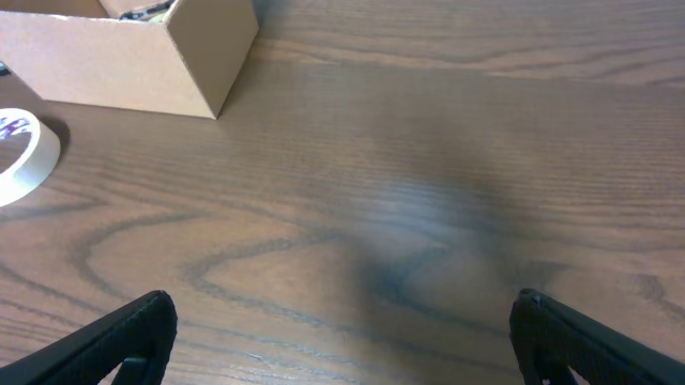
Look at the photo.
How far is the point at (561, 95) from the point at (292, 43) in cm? The distance is about 26.7 cm.
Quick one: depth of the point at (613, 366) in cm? Depth: 6.2 cm.
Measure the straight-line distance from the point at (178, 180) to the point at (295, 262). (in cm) Straight line: 12.8 cm.
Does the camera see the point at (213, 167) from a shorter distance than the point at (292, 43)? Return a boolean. True
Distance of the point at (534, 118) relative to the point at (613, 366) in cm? It's about 28.6 cm.
